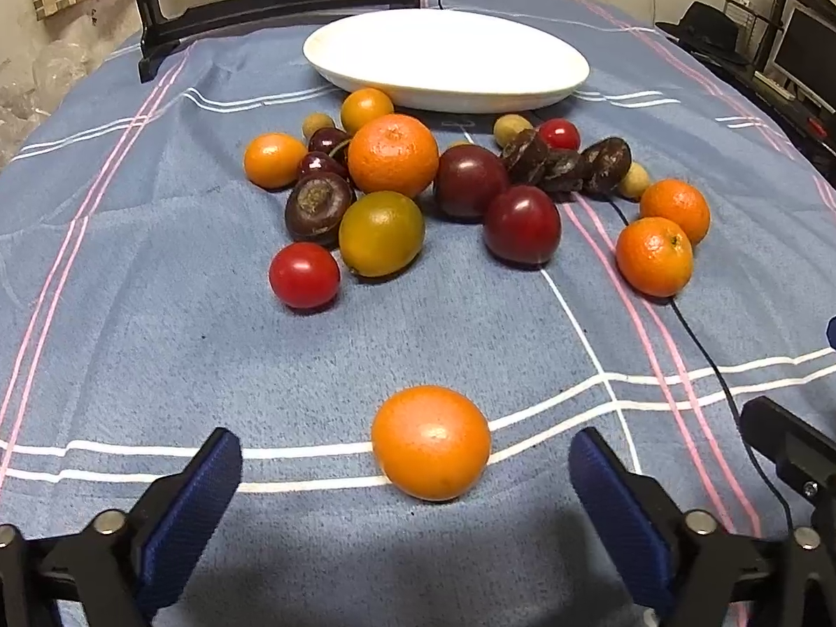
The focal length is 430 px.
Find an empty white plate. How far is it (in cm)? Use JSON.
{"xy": [444, 61], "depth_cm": 36.3}
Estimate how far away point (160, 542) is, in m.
0.065
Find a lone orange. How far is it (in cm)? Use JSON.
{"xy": [431, 441], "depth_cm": 12.3}
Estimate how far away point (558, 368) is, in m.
0.168
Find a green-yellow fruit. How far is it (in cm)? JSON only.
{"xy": [380, 233], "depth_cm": 18.2}
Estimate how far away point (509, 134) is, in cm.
26.1
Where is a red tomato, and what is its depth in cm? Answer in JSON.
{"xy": [304, 275], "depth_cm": 17.5}
